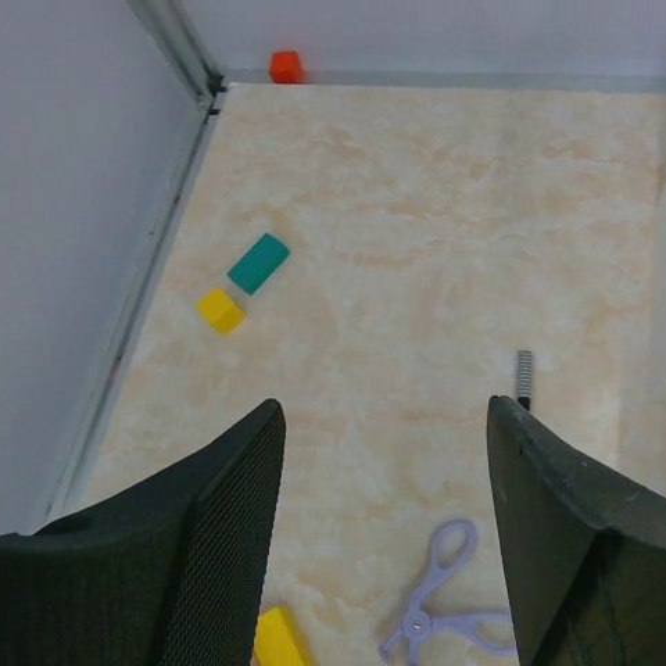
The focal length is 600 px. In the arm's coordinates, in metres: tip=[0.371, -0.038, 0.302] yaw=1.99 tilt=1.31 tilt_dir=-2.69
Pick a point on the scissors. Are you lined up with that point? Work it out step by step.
Scissors: pixel (418, 625)
Going straight down, the gripper lands at: (450, 539)
Offset right in the picture ≈ -0.022 m
Offset up in the picture ≈ -0.052 m
Picture right, in the arm's axes = (cos(yaw), sin(yaw)) = (cos(1.99), sin(1.99)) = (-0.407, 0.913)
Picture up, in the arm's axes = (-sin(yaw), cos(yaw)) = (-0.913, -0.407)
Move = offset right · picture right + offset up · picture up = -0.022 · (-0.407, 0.913) + (-0.052) · (-0.913, -0.407) = (0.056, 0.001) m
Goal = tip + move = (0.371, -0.038) + (0.056, 0.001) = (0.427, -0.037) m
Length of the move = √(0.056² + 0.001²) = 0.056 m
Lined up (within 0.02 m)? 0.056 ≥ 0.02, so no
